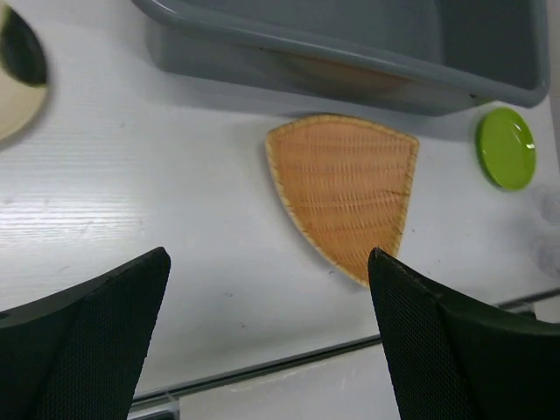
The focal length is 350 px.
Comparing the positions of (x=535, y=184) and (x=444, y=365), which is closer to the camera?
(x=444, y=365)

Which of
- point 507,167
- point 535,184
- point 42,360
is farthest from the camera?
point 535,184

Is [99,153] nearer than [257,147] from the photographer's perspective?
Yes

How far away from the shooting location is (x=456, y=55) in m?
0.529

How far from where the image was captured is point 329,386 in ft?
1.357

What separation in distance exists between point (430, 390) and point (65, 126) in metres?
0.362

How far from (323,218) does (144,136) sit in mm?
222

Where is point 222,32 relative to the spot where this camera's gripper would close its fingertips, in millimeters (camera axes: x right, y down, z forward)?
(-37, -151, 104)

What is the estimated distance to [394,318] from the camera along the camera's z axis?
111 mm

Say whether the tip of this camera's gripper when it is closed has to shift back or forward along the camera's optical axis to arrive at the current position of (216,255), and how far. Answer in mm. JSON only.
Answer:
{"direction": "forward", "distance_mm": 224}

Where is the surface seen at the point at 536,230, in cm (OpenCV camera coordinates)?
(47.9, 3.2, 63.3)

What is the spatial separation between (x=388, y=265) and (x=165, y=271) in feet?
0.287

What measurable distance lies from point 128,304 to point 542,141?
2.672 feet

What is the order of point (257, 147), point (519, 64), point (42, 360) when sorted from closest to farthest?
1. point (42, 360)
2. point (257, 147)
3. point (519, 64)

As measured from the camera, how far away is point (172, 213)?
0.357 meters

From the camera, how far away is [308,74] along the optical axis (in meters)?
0.370

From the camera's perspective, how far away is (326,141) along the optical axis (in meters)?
0.429

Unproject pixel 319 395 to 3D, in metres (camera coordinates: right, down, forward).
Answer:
(0.047, 0.218, 0.407)

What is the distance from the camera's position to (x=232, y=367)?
0.370m

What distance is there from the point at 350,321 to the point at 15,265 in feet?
1.197

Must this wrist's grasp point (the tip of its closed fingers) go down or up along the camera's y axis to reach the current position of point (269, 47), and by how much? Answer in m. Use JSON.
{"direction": "up", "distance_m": 0.152}

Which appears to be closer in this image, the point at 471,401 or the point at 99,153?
the point at 471,401

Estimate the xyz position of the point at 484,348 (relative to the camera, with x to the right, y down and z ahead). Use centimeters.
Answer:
(3.8, 2.5, 6.2)

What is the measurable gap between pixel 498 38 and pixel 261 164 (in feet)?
1.264

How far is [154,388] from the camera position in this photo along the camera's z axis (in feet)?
1.100

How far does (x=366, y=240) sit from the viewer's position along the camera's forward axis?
1.422 ft

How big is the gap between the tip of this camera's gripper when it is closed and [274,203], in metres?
0.260
